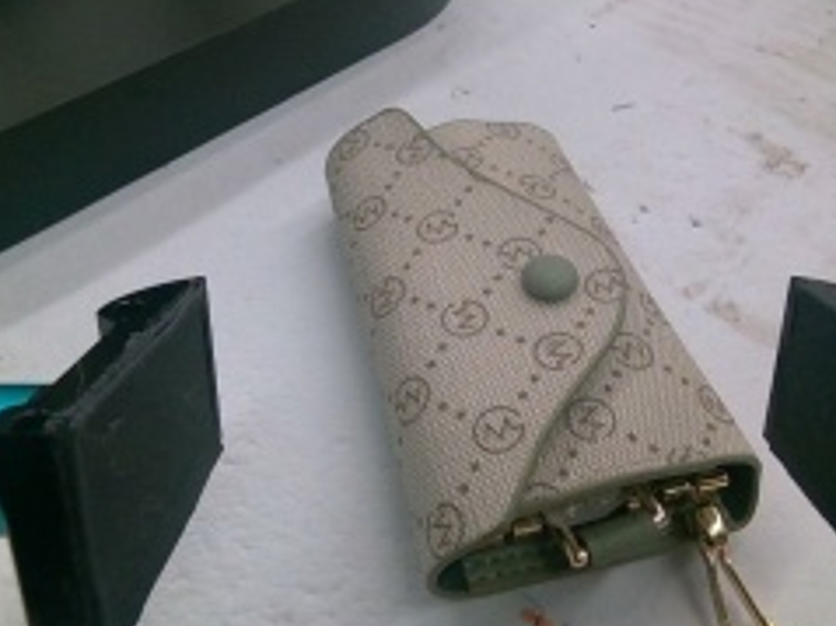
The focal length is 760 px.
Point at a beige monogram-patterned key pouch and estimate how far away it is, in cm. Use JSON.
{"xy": [578, 463], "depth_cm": 12.1}
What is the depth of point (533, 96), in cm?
24.0
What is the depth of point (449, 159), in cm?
16.2
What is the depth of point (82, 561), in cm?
6.8
